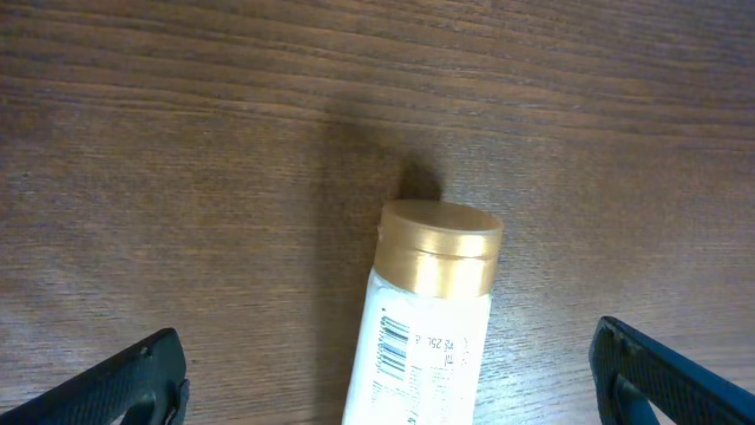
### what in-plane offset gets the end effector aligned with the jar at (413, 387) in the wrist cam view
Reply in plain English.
Translate 1.4 centimetres to the right and 5.4 centimetres down.

